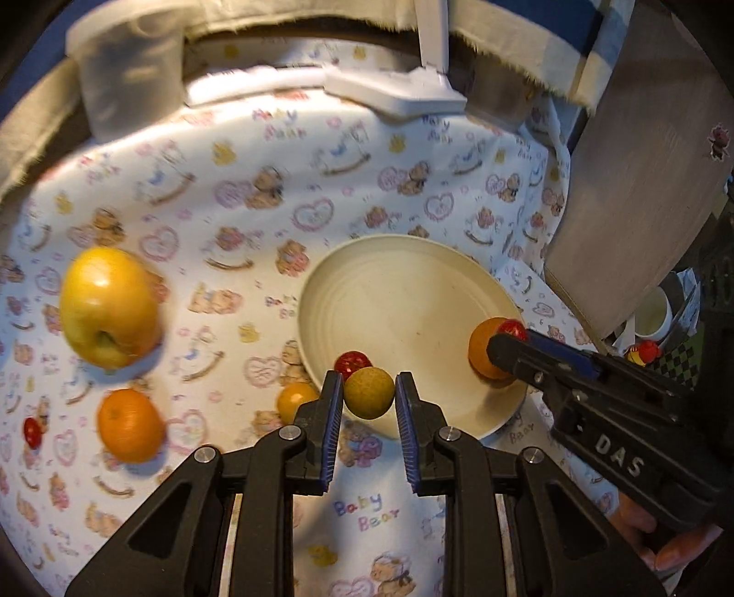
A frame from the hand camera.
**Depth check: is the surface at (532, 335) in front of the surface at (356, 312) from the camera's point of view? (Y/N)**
Y.

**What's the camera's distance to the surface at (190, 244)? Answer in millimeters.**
190 millimeters.

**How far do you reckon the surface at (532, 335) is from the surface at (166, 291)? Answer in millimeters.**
283 millimeters.

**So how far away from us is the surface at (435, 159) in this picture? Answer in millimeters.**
224 millimeters.

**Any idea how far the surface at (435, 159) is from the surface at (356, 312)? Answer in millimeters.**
155 millimeters.

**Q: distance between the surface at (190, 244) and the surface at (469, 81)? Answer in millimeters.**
319 millimeters.

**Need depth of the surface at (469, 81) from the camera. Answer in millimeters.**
218 millimeters.

